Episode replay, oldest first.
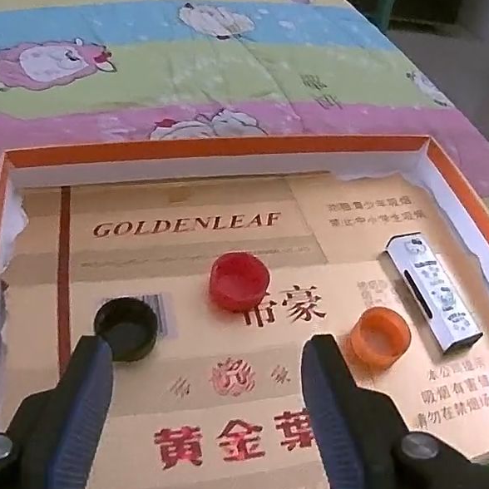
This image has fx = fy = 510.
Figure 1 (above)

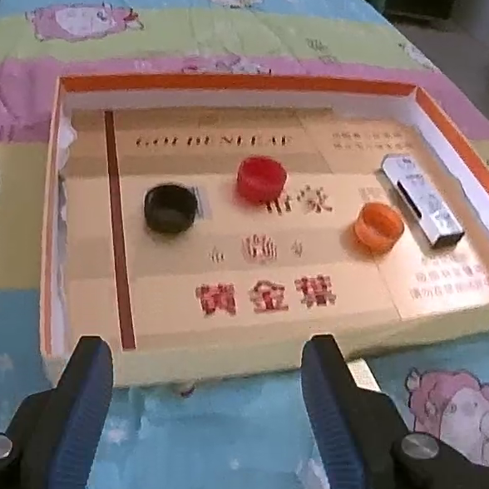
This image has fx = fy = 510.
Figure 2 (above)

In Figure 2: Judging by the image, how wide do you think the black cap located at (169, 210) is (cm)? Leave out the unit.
3.1
